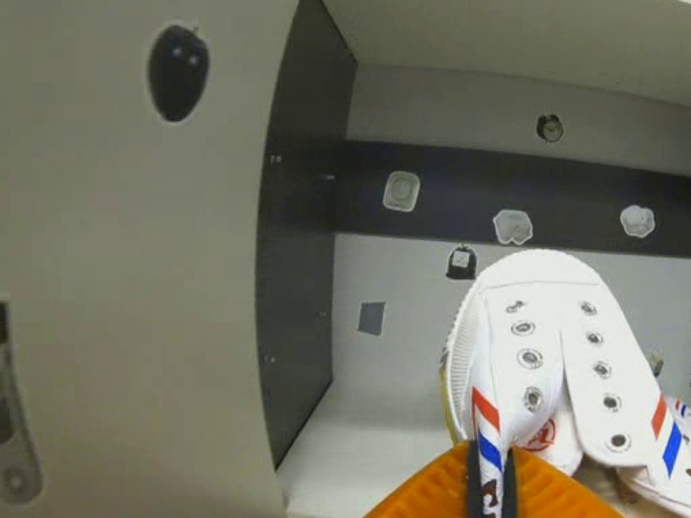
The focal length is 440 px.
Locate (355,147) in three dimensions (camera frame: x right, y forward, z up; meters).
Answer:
(0.006, 0.460, 0.135)

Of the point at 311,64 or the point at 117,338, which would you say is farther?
the point at 311,64

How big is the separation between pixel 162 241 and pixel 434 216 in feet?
1.14

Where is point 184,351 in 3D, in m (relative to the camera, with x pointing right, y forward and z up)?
(-0.070, 0.171, -0.042)

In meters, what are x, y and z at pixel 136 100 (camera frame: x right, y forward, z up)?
(-0.072, 0.122, 0.055)

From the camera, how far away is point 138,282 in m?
0.14

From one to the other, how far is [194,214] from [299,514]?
235mm

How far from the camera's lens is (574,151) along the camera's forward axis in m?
0.41

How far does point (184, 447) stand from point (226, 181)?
13.2cm

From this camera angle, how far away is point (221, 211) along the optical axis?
19.4 cm

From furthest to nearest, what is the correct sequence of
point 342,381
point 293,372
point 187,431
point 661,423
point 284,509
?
point 342,381, point 293,372, point 284,509, point 187,431, point 661,423

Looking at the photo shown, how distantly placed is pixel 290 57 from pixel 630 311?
0.47 meters

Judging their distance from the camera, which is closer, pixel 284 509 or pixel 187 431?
pixel 187 431

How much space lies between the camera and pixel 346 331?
19.72 inches

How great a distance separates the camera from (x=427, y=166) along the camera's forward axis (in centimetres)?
44.7

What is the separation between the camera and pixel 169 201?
6.03 inches

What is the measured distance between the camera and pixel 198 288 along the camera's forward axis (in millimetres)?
181

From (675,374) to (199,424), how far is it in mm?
555

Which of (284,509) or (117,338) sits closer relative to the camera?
(117,338)

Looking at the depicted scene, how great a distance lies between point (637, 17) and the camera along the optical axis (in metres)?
0.23

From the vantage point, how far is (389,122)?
0.45 m

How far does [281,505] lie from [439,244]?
330 millimetres

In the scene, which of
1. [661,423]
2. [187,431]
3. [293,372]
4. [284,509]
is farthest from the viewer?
[293,372]
